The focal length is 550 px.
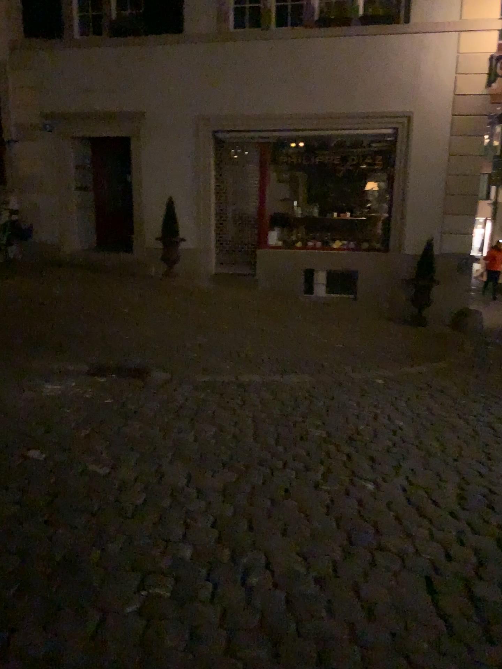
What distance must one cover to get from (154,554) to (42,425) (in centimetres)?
163

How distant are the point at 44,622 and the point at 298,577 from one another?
0.96 metres

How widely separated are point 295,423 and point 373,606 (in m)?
2.01

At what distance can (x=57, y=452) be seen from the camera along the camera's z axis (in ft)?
10.5

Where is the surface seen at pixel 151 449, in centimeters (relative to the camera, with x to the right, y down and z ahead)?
(-60, 74, 337)

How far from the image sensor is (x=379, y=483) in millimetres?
3170

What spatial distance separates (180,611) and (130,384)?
284 centimetres

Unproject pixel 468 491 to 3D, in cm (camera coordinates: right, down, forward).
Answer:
(125, 94, 318)

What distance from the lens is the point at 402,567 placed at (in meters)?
2.38

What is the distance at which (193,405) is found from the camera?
14.0 feet

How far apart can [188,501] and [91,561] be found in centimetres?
66

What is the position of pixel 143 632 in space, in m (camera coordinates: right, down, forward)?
(-0.35, 1.02, 1.85)

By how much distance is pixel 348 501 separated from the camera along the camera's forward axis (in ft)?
9.56

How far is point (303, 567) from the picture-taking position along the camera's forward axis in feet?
7.54

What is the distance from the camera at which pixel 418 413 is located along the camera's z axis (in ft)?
15.0

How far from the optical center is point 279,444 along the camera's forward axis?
11.9ft

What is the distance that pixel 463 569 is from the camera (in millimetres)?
2398
